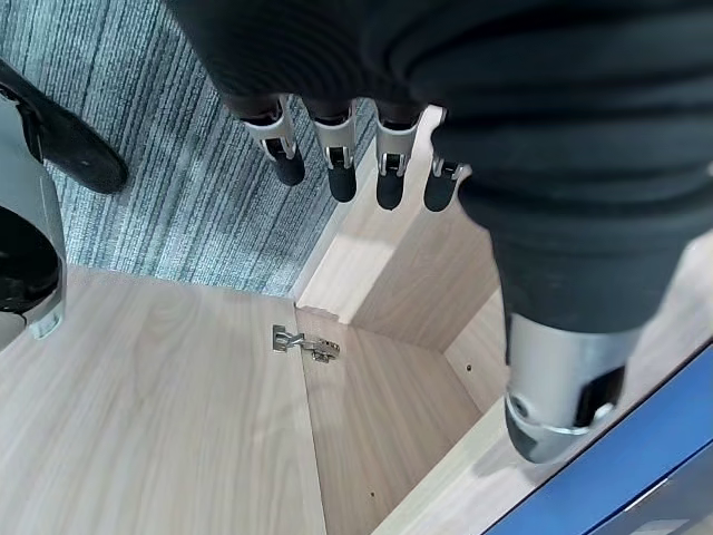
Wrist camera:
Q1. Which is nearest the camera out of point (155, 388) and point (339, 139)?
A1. Point (339, 139) is closer to the camera.

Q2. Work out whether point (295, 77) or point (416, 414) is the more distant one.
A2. Point (416, 414).

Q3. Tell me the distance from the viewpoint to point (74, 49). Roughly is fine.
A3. 40 centimetres from the camera.

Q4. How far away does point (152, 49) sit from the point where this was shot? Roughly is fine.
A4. Roughly 41 centimetres.

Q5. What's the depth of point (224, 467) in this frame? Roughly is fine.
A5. Close to 31 centimetres.

